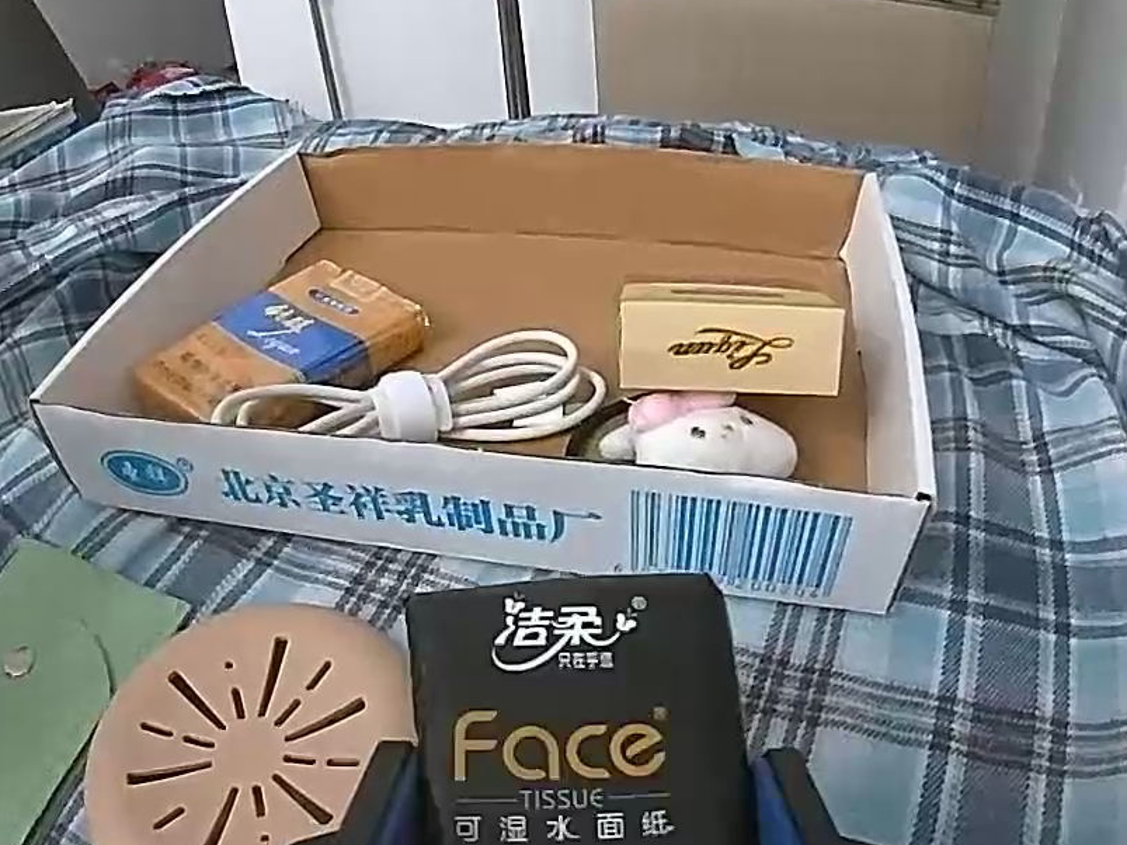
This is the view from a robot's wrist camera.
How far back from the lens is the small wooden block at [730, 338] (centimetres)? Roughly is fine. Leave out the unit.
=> 21
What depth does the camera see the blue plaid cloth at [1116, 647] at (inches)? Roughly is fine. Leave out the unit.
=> 7
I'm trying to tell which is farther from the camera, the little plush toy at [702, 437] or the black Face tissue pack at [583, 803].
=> little plush toy
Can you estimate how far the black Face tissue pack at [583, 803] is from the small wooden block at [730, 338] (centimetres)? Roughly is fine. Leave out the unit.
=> 13
